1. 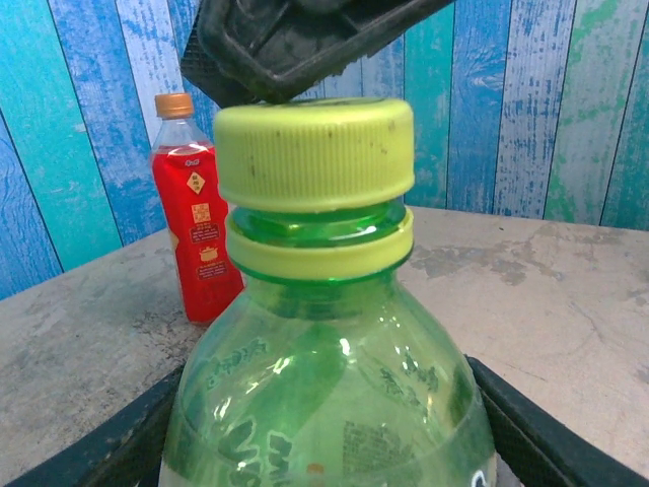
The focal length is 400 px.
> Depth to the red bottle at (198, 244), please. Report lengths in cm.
36.7 centimetres.
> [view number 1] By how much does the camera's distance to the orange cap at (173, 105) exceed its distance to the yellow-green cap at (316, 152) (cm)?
27.6 centimetres.
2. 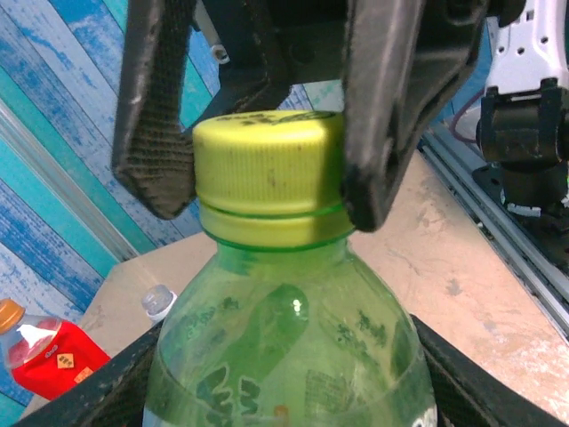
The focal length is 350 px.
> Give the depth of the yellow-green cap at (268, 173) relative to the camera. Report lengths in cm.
5.6 centimetres.
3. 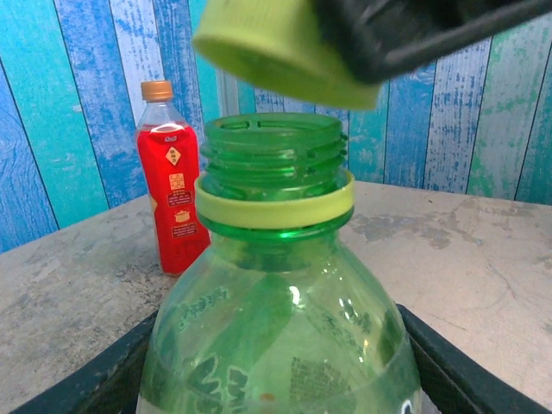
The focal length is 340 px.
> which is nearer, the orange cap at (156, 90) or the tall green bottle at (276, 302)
The tall green bottle.
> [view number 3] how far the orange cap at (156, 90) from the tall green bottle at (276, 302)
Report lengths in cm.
33.0 centimetres.
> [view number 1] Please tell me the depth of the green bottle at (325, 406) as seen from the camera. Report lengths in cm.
6.2 centimetres.
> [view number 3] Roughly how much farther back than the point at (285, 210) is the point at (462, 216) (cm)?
46.8 centimetres.
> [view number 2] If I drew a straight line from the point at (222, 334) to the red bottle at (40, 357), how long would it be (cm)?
33.7 centimetres.
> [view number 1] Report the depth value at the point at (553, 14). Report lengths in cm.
55.0 centimetres.
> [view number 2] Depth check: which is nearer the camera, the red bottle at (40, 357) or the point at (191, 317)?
The point at (191, 317).
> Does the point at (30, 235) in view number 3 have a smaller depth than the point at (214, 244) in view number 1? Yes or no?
No.
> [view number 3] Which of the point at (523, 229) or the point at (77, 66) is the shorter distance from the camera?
The point at (523, 229).
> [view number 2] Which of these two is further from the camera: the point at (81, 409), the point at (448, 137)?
The point at (448, 137).
